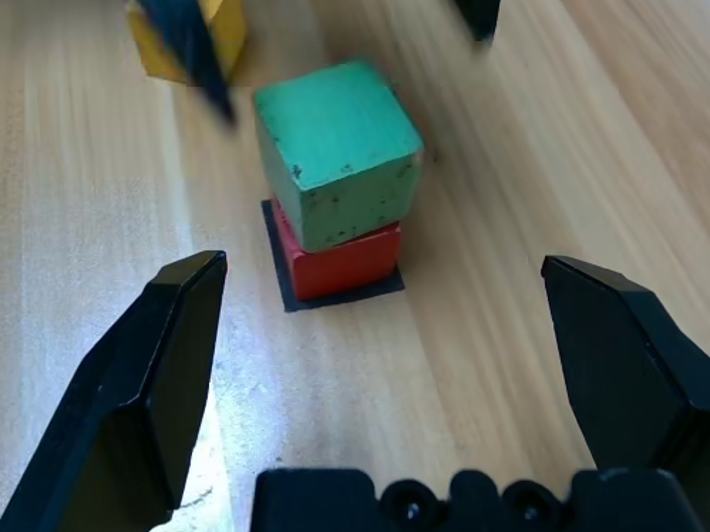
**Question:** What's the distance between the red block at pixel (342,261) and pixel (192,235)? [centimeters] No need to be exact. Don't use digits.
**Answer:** Seven centimetres

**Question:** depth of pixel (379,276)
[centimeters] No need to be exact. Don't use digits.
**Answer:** Twenty-three centimetres

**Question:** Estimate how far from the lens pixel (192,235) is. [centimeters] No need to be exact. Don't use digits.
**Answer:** Twenty-four centimetres

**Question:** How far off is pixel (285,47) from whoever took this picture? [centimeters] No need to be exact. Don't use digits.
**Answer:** Twenty-nine centimetres

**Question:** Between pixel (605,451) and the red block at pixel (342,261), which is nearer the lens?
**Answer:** Pixel (605,451)

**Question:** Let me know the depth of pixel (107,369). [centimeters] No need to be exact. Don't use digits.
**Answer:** Eight centimetres

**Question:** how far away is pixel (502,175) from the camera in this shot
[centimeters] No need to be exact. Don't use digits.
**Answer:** Twenty-six centimetres

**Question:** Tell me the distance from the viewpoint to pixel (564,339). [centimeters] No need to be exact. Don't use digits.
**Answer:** Twelve centimetres

